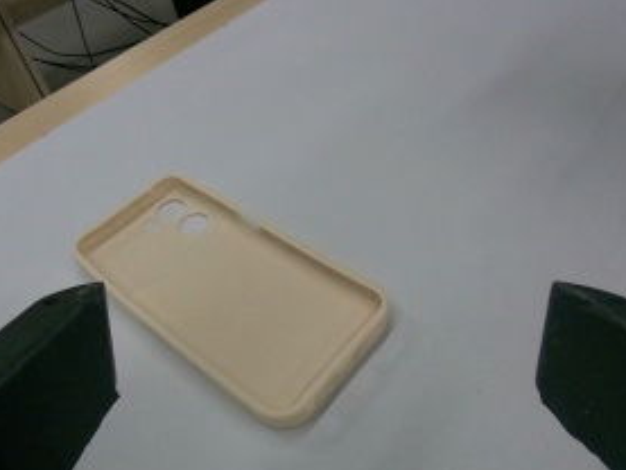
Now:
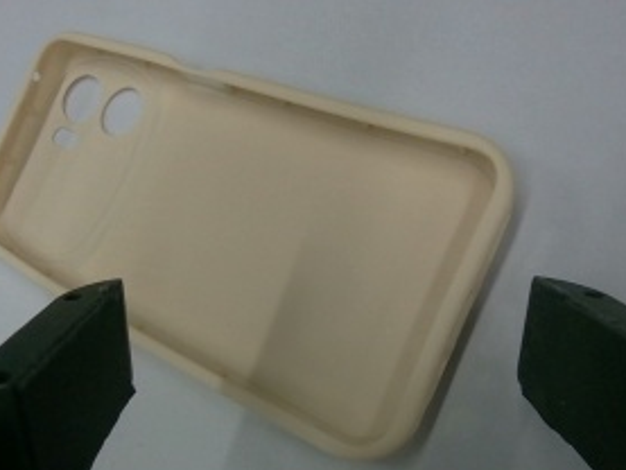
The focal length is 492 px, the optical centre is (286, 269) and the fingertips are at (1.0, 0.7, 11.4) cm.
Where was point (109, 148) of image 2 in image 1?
[178, 239]
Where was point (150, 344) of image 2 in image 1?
[169, 337]
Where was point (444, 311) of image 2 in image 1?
[339, 363]
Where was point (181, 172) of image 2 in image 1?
[218, 263]
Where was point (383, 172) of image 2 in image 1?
[327, 293]
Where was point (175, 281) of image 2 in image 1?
[193, 313]
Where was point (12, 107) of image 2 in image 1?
[127, 200]
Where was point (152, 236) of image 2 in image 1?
[188, 289]
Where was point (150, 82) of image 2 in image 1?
[216, 215]
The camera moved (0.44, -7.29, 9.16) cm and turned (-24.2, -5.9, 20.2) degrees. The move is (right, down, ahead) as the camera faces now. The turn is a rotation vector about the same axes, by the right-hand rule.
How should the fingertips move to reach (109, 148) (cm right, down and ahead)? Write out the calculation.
Match in image 1: (178, 239)
Lens distortion: small
Corrected for the turn = (178, 239) rotated by (24.2, 5.9, -20.2) degrees = (178, 55)
Disparity in y = 55 - 148 = -93 px
Pixels from centre = 55 - 269 = -214 px
Depth = (focal length · move down - pixels from centre · move ahead) / disparity = (492 · (-7.29) - (-214) · 9.16) / (-93) = (-3586.68 - (-1960.24)) / (-93) = -1626.44 / (-93) = 17.5 cm
Right of the camera = (x - centre x) · depth / focal length = (109 - 286) · 17.5 / 492 = -6.3 cm
Down from the camera = (y - centre y) · depth / focal length = (148 - 269) · 17.5 / 492 = -4.3 cm
Offset = (right, down, depth) - fingertips = (-6.3, -4.3, 17.5) - (1.0, 0.7, 11.4) = (-7.3, -5.0, 6.1) cm
Between the fingers? no
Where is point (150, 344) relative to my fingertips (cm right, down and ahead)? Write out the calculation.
Match in image 1: (169, 337)
Lens distortion: small
Corrected for the turn = (169, 337) rotated by (24.2, 5.9, -20.2) degrees = (213, 158)
Disparity in y = 158 - 344 = -186 px
Pixels from centre = 158 - 269 = -111 px
Depth = (focal length · move down - pixels from centre · move ahead) / disparity = (492 · (-7.29) - (-111) · 9.16) / (-186) = (-3586.68 - (-1016.76)) / (-186) = -2569.92 / (-186) = 13.8 cm
Right of the camera = (x - centre x) · depth / focal length = (150 - 286) · 13.8 / 492 = -3.8 cm
Down from the camera = (y - centre y) · depth / focal length = (344 - 269) · 13.8 / 492 = 2.1 cm
Offset = (right, down, depth) - fingertips = (-3.8, 2.1, 13.8) - (1.0, 0.7, 11.4) = (-4.8, 1.4, 2.4) cm
Between the fingers? no
